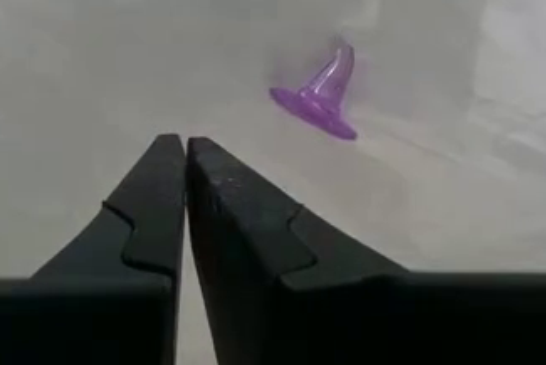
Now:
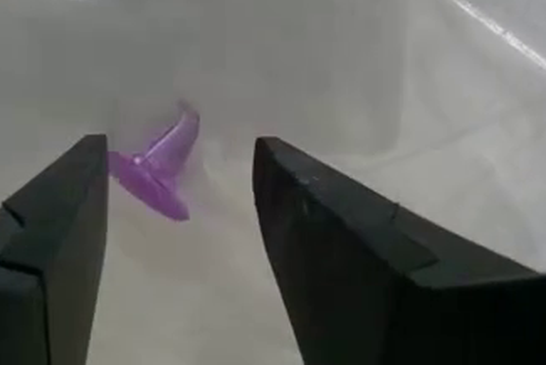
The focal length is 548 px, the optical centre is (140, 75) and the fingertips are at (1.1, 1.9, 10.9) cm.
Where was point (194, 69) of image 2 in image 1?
[340, 9]
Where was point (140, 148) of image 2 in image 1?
[304, 83]
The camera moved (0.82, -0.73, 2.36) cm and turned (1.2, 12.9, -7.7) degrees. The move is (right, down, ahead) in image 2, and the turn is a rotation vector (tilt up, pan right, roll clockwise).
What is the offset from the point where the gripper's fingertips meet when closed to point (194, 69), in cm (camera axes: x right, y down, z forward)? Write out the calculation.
In image 1: (340, 9)
Lens distortion: small
Without the rotation = (340, 9) rotated by (-1.2, -12.9, 7.7) degrees = (215, 42)
Disparity in y = 42 - 69 = -27 px
Pixels from centre = 42 - 75 = -33 px
Depth = (focal length * move down - pixels from centre * move ahead) / disparity = (548 * (-0.73) - (-33) * 2.36) / (-27) = (-400.04 - (-77.88)) / (-27) = -322.16 / (-27) = 11.9 cm
Right of the camera = (x - centre x) * depth / focal length = (194 - 140) * 11.9 / 548 = 1.2 cm
Down from the camera = (y - centre y) * depth / focal length = (69 - 75) * 11.9 / 548 = -0.1 cm
Offset = (right, down, depth) - fingertips = (1.2, -0.1, 11.9) - (1.1, 1.9, 10.9) = (0.1, -2.0, 1.0) cm
Would closing now pinch that exact spot? no
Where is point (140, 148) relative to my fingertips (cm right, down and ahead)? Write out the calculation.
In image 1: (304, 83)
Lens distortion: small
Without the rotation = (304, 83) rotated by (-1.2, -12.9, 7.7) degrees = (173, 107)
Disparity in y = 107 - 148 = -41 px
Pixels from centre = 107 - 75 = 32 px
Depth = (focal length * move down - pixels from centre * move ahead) / disparity = (548 * (-0.73) - 32 * 2.36) / (-41) = (-400.04 - 75.52) / (-41) = -475.56 / (-41) = 11.6 cm
Right of the camera = (x - centre x) * depth / focal length = (140 - 140) * 11.6 / 548 = 0.0 cm
Down from the camera = (y - centre y) * depth / focal length = (148 - 75) * 11.6 / 548 = 1.5 cm
Offset = (right, down, depth) - fingertips = (0.0, 1.5, 11.6) - (1.1, 1.9, 10.9) = (-1.1, -0.4, 0.7) cm
Would closing now pinch that exact spot? maybe
